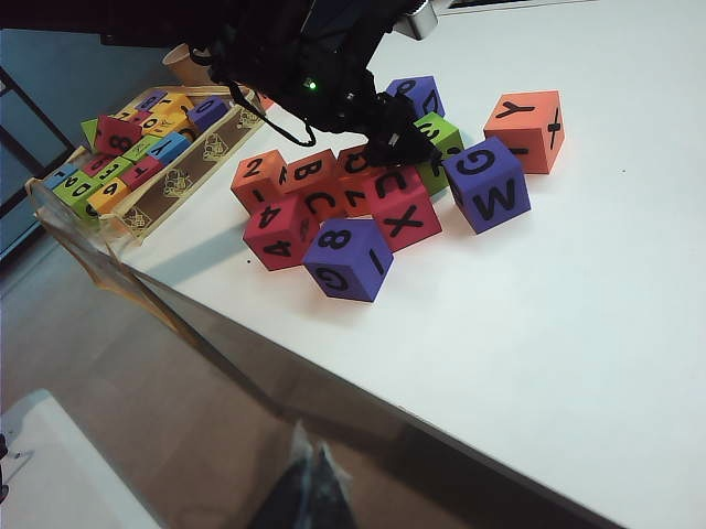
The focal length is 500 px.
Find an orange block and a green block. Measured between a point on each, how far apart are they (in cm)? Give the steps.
Orange block: at (525, 120), depth ≈ 42.2 cm
Green block: at (439, 131), depth ≈ 46.2 cm
Difference across the image ≈ 6.6 cm
Depth difference = 46.2 − 42.2 = 4.0 cm
Distance = √(difference across the image² + depth difference²) = √(6.6² + 4.0²) = 7.7 cm
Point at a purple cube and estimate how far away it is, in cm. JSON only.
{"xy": [349, 256], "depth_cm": 39.8}
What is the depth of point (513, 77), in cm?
56.4
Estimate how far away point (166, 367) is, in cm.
164.1
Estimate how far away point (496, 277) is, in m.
0.39
